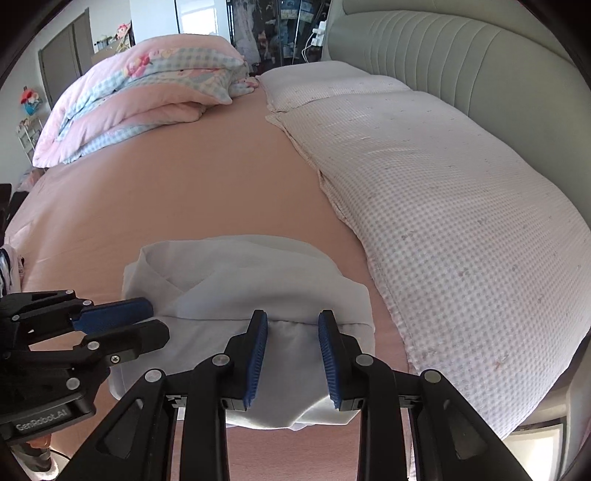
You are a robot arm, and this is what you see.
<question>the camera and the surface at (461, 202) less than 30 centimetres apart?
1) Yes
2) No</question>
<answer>1) Yes</answer>
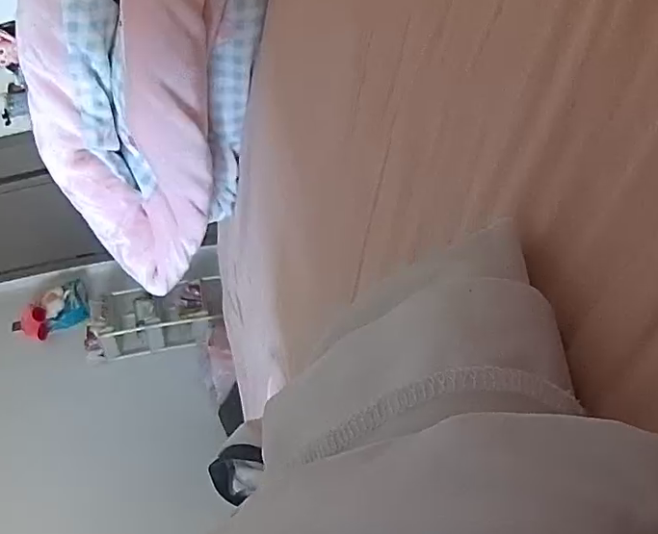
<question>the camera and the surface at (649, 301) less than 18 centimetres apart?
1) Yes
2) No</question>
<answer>1) Yes</answer>
